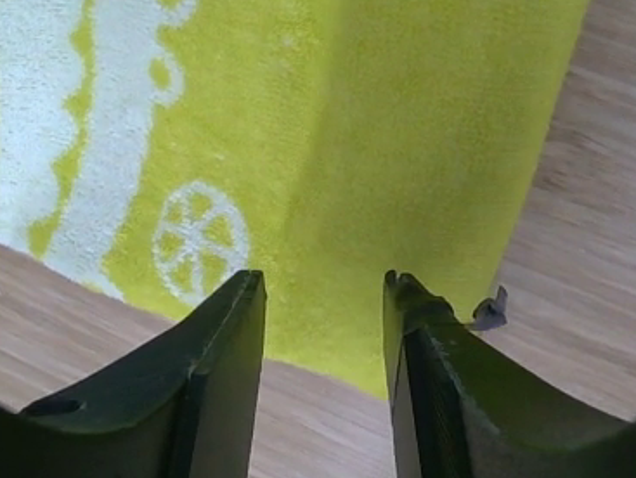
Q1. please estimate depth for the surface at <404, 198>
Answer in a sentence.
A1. The distance from the camera to the surface at <404, 198> is 16.1 centimeters.

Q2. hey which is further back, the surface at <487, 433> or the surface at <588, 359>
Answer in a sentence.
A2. From the camera's viewpoint, the farther of the surface at <487, 433> and the surface at <588, 359> is the surface at <588, 359>.

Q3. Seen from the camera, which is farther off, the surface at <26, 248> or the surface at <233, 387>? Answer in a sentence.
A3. In this photo, of the surface at <26, 248> and the surface at <233, 387>, the more distant one is the surface at <26, 248>.

